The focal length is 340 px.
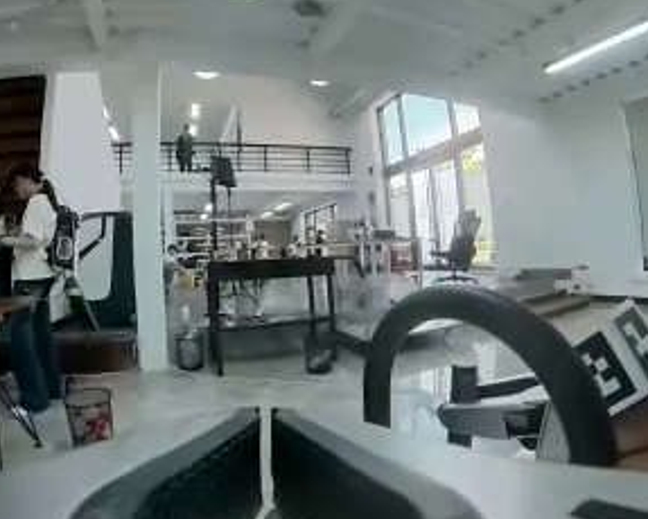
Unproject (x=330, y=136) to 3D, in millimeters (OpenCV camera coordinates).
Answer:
(149, -2053, 5519)

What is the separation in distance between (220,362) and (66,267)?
1.300 m

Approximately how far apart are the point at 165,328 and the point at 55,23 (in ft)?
9.245

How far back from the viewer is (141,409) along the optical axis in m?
1.804

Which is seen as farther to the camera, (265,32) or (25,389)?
(265,32)

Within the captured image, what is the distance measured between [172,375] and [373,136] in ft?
15.809

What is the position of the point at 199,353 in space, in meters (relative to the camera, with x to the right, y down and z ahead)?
(-0.999, 0.785, 2.625)

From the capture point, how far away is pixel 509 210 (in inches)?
210.13

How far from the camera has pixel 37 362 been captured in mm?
1608

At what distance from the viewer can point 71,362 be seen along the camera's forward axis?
2.225 meters

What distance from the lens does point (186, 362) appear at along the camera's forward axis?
2558mm

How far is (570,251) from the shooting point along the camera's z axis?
4619 mm

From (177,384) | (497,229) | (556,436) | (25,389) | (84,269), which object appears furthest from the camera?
(497,229)

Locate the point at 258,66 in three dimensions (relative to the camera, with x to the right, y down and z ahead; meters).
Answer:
(-0.575, -1.837, 2.903)

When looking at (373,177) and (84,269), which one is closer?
(84,269)

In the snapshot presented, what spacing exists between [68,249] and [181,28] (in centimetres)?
215.7

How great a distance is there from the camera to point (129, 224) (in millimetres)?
2769

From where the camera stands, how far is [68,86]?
99.67 inches

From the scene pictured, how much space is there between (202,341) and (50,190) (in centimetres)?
164.4

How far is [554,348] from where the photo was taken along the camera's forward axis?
0.166 meters

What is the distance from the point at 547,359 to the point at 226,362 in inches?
115.04

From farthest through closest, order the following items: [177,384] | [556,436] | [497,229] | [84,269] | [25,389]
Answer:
[497,229]
[84,269]
[177,384]
[25,389]
[556,436]

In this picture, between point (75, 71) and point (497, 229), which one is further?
point (497, 229)
